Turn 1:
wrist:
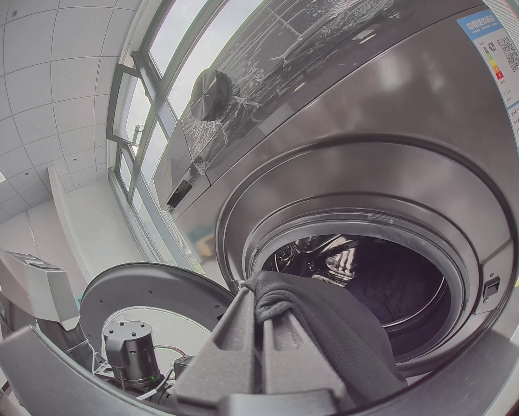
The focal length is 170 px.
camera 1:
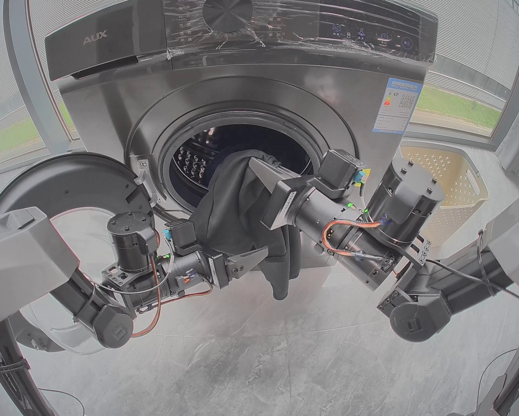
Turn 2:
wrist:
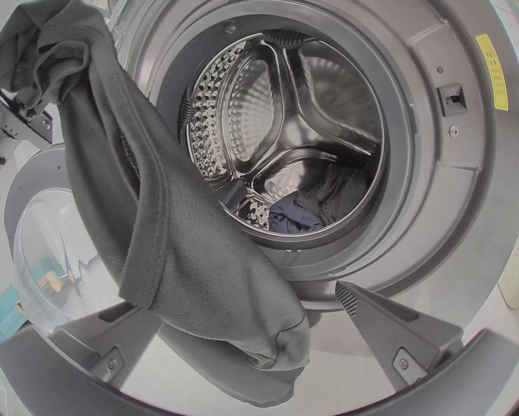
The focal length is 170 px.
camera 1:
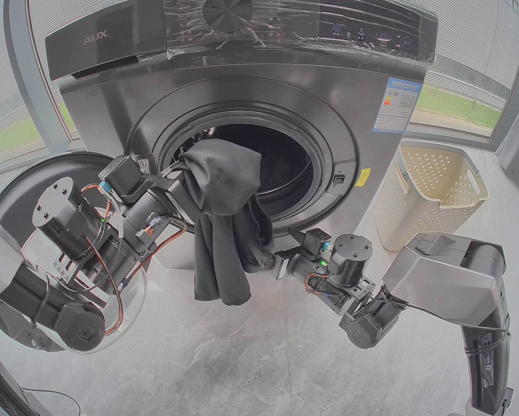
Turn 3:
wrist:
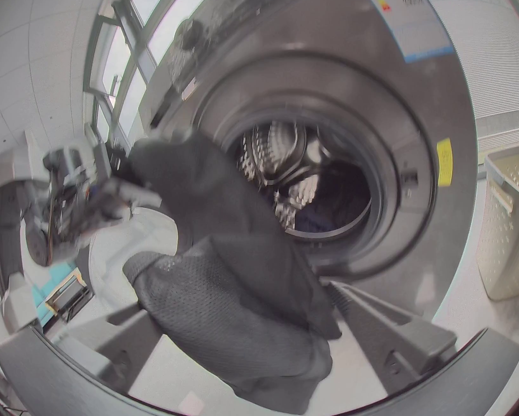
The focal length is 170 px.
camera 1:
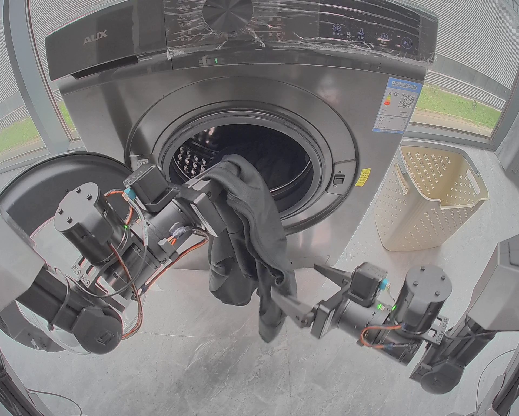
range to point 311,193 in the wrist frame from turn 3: 56.2 cm
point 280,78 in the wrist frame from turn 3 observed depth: 17.4 cm
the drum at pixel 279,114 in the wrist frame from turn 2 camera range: 37.0 cm
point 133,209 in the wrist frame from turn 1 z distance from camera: 315.7 cm
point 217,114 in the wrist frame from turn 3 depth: 25.2 cm
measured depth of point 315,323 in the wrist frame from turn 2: 24.9 cm
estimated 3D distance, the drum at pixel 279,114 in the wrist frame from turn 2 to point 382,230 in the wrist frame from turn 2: 35.3 cm
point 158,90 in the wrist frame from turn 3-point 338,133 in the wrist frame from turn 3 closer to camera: Point 338,133 in the wrist frame from turn 3
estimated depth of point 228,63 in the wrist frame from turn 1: 13.5 cm
